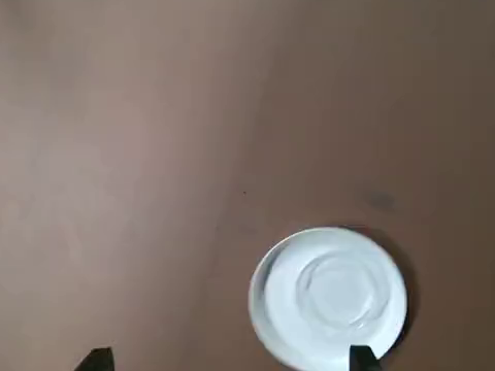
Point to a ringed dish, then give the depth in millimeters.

328,299, 492 mm

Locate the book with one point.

I can't see the book here.

